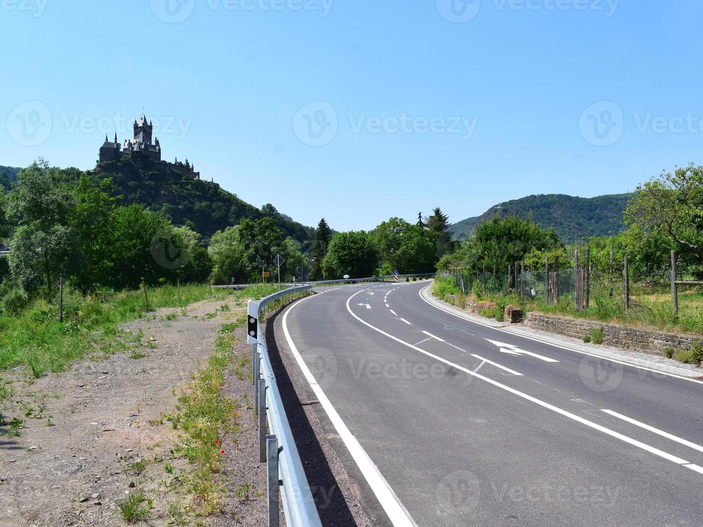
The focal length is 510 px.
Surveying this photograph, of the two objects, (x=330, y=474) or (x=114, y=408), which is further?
(x=114, y=408)

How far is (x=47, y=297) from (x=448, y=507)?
42.2 metres

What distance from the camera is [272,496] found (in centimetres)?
342

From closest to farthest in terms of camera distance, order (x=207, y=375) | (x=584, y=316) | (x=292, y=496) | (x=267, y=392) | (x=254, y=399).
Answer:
(x=292, y=496) → (x=267, y=392) → (x=254, y=399) → (x=207, y=375) → (x=584, y=316)

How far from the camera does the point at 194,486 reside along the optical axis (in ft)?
15.2

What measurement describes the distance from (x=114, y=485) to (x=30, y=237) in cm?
4465

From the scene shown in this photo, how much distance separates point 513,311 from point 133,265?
55.9 metres

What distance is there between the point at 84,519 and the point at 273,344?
10.7 meters

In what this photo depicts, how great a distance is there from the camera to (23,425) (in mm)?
6713

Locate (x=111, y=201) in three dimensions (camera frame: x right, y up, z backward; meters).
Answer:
(-30.17, 7.73, -64.43)

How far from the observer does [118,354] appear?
42.1 ft

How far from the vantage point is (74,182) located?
5618 cm

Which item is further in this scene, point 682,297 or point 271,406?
point 682,297

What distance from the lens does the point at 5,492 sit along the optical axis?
180 inches

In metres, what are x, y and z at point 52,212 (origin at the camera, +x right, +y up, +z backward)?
(-26.11, 4.47, -44.73)

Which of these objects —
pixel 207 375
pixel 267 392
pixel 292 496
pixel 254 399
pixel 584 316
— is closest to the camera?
pixel 292 496

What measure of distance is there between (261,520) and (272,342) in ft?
37.2

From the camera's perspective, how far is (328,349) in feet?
47.4

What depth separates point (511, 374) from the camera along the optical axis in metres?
10.7

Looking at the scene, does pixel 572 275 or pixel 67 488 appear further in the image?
pixel 572 275

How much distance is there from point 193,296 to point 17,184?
22.6 metres

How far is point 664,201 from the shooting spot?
3462cm

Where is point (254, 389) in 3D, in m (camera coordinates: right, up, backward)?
(-1.54, -2.00, -8.12)
